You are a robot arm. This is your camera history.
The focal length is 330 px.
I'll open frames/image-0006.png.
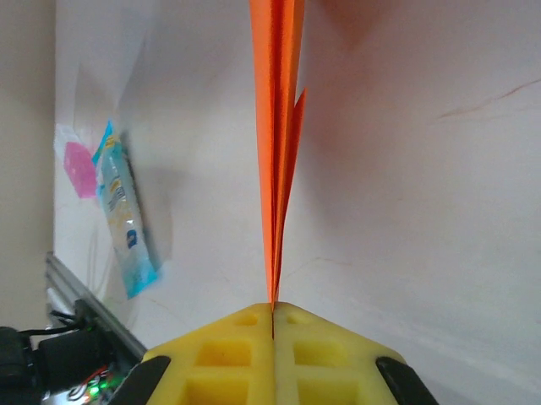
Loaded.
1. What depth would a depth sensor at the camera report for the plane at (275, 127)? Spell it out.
Nine centimetres
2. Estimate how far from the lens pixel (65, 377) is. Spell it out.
Thirty-five centimetres
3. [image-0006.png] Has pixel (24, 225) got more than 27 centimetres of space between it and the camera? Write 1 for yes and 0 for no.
1
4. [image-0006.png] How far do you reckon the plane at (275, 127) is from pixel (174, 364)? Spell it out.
Six centimetres
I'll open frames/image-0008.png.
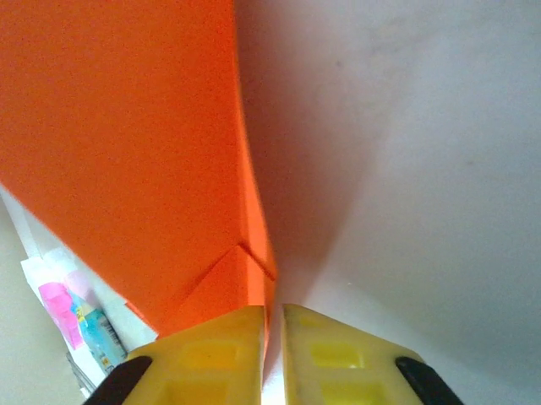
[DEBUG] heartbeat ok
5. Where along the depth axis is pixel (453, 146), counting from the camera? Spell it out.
Seven centimetres
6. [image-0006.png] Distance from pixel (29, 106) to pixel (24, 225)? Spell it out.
Twenty-one centimetres
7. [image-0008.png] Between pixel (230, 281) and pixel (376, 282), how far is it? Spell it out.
Five centimetres
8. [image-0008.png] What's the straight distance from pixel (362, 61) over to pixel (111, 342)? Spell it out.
Thirty-two centimetres
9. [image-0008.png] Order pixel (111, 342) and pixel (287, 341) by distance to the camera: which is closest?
Pixel (287, 341)
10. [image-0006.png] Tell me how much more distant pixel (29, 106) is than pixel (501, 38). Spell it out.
Forty-five centimetres
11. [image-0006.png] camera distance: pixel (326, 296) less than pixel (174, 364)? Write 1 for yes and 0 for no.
0
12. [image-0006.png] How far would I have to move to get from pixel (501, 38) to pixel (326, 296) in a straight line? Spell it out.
Thirteen centimetres
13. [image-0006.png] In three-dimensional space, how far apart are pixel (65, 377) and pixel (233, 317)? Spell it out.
Thirty-eight centimetres
